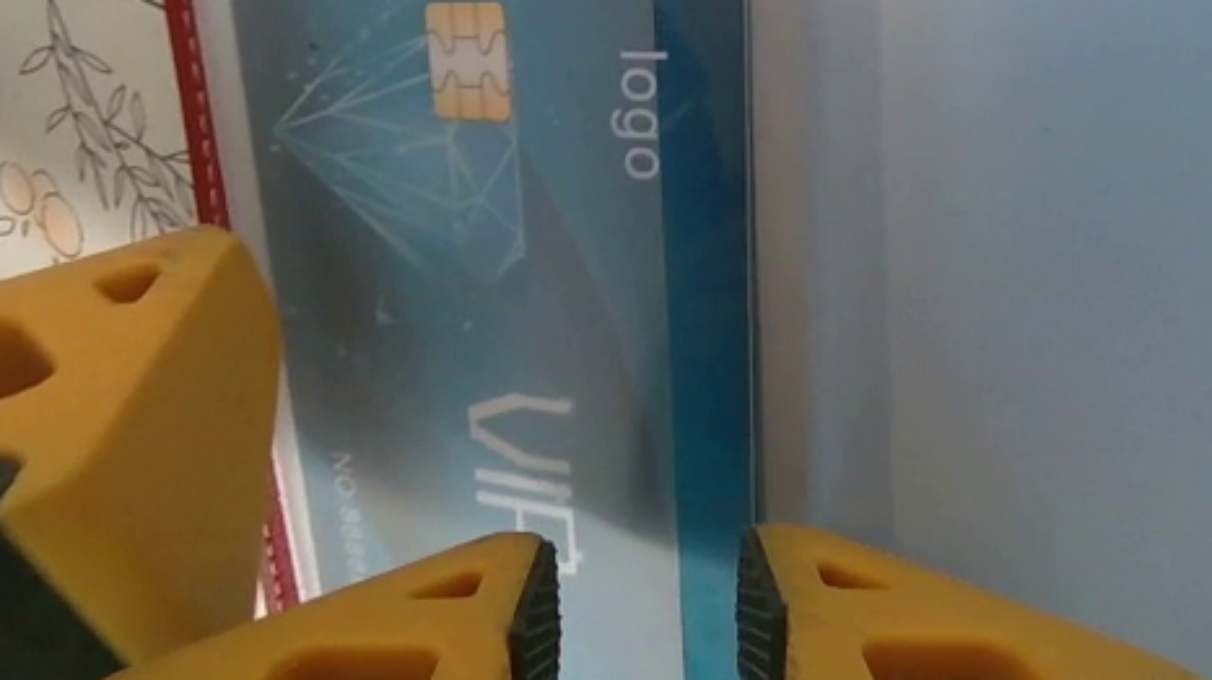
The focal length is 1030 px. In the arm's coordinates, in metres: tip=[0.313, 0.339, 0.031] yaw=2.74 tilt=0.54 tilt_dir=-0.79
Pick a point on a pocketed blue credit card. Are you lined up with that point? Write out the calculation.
Pocketed blue credit card: at (499, 131)
Where the gripper would land: (687, 539)
Gap right in the picture ~ -0.017 m
Gap up in the picture ~ 0.040 m
Picture right, in the arm's axes = (cos(yaw), sin(yaw)) = (cos(2.74), sin(2.74)) = (-0.920, 0.391)
Picture up, in the arm's axes = (-sin(yaw), cos(yaw)) = (-0.391, -0.920)
Move = gap right * picture right + gap up * picture up = -0.017 * (-0.920, 0.391) + 0.040 * (-0.391, -0.920) = (0.000, -0.043) m
Goal = tip + move = (0.313, 0.339) + (0.000, -0.043) = (0.313, 0.296) m
Length of the move = sqrt(0.000**2 + (-0.043)**2) = 0.043 m
Lined up (within 0.02 m)? 0.043 >= 0.02, so no
